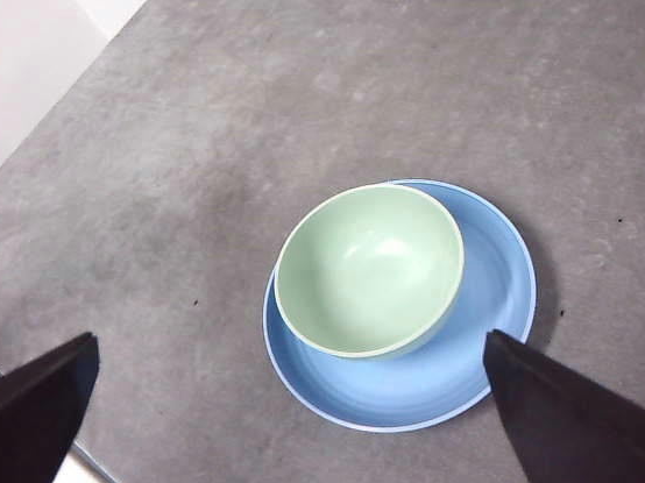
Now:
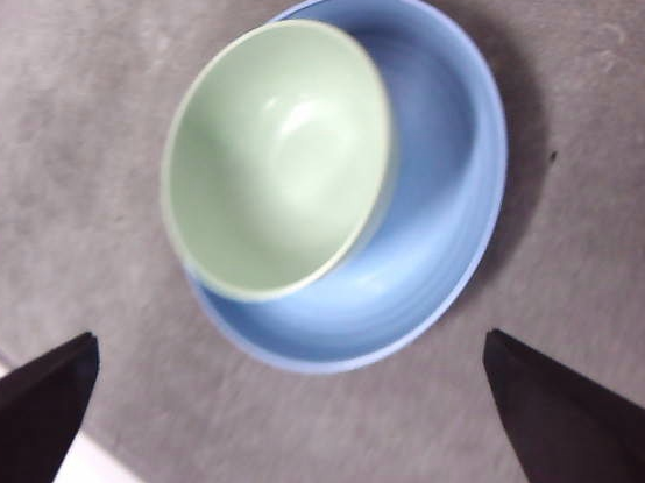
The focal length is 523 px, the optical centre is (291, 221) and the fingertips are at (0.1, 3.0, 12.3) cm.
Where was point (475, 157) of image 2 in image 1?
[509, 300]
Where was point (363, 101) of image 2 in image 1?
[438, 250]
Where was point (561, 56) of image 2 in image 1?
[569, 252]
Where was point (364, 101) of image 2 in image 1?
[439, 250]
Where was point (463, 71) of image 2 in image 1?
[504, 244]
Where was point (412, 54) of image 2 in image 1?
[468, 230]
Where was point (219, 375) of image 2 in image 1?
[265, 442]
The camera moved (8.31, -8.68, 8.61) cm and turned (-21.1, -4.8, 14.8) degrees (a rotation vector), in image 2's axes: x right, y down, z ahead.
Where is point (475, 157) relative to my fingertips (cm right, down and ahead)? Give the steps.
Same point in image 1: (509, 300)
Lens distortion: small
With the camera's turn undone = (509, 300) rotated by (21.1, 4.8, -14.8) degrees = (559, 36)
Shift in y = 36 - 157 = -121 px
Pixels from centre = 36 - 221 = -185 px
Depth = (focal length × move down - pixels from centre × move ahead) / shift = (523 × (-8.68) - (-185) × 8.61) / (-121) = (-4539.64 - (-1592.85)) / (-121) = -2946.79 / (-121) = 24.4 cm
Right of the camera = (x - centre x) × depth / focal length = (475 - 291) × 24.4 / 523 = 8.6 cm
Down from the camera = (y - centre y) × depth / focal length = (157 - 221) × 24.4 / 523 = -3.0 cm
Offset = (right, down, depth) - fingertips = (8.6, -3.0, 24.4) - (0.1, 3.0, 12.3) = (8.5, -6.0, 12.1) cm
Between the fingers? no
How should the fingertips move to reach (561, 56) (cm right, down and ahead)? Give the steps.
Same point in image 1: (569, 252)
Lens distortion: small
With the camera's turn undone = (569, 252) rotated by (21.1, 4.8, -14.8) degrees = (624, -38)
Shift in y = -38 - 56 = -94 px
Pixels from centre = -38 - 221 = -259 px
Depth = (focal length × move down - pixels from centre × move ahead) / shift = (523 × (-8.68) - (-259) × 8.61) / (-94) = (-4539.64 - (-2229.99)) / (-94) = -2309.65 / (-94) = 24.6 cm
Right of the camera = (x - centre x) × depth / focal length = (561 - 291) × 24.6 / 523 = 12.7 cm
Down from the camera = (y - centre y) × depth / focal length = (56 - 221) × 24.6 / 523 = -7.8 cm
Offset = (right, down, depth) - fingertips = (12.7, -7.8, 24.6) - (0.1, 3.0, 12.3) = (12.6, -10.8, 12.3) cm
Between the fingers? no
